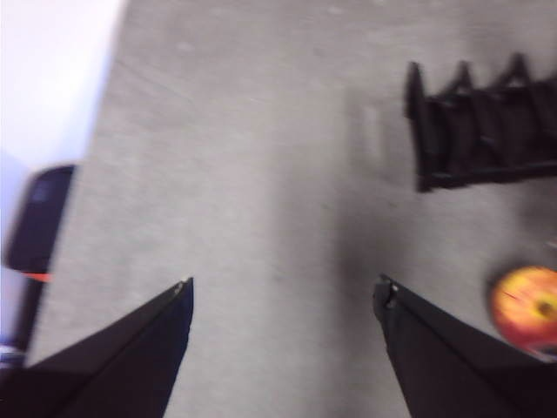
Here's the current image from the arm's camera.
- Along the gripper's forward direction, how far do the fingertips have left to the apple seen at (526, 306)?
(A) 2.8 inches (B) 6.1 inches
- B
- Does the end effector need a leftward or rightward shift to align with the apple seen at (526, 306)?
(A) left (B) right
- B
